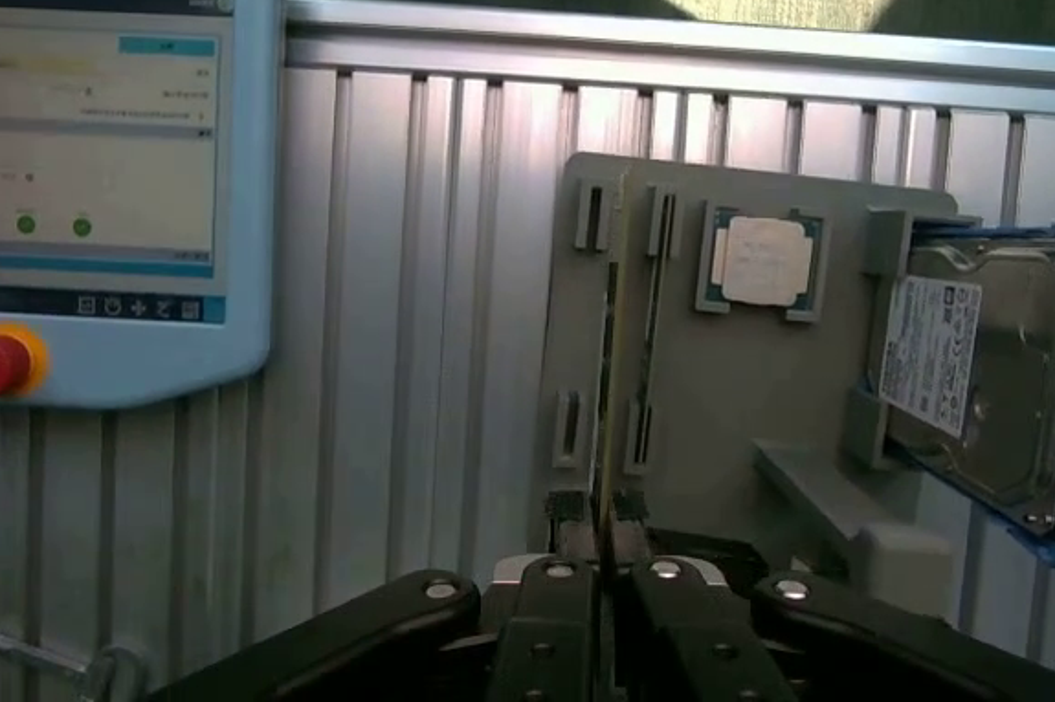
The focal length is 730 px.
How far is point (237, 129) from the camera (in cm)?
34.7
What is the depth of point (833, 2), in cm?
120.5
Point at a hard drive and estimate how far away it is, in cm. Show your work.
Location: (999, 385)
Edges: (995, 239), (995, 510)
Size in pixels = 510 - 239 = 271 px
Physical size ~ 10.3 cm
Distance = focal length * physical size / size in pixels = 730 * 10.3 / 271 = 27.7 cm
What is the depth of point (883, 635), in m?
0.087
